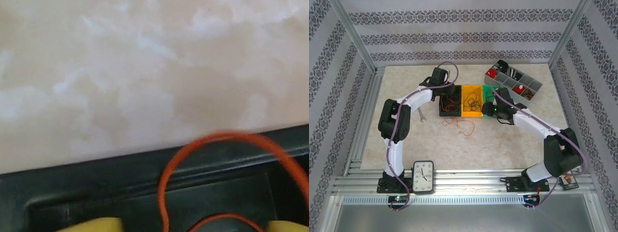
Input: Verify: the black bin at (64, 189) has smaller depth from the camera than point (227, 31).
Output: Yes.
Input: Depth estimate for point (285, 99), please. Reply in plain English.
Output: The camera is separated from point (285, 99) by 7.9 inches.
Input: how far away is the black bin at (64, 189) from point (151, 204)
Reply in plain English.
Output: Going straight from point (151, 204) to the black bin at (64, 189) covers 3.2 inches.
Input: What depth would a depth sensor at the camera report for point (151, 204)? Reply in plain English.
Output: The scene depth at point (151, 204) is 7.0 inches.
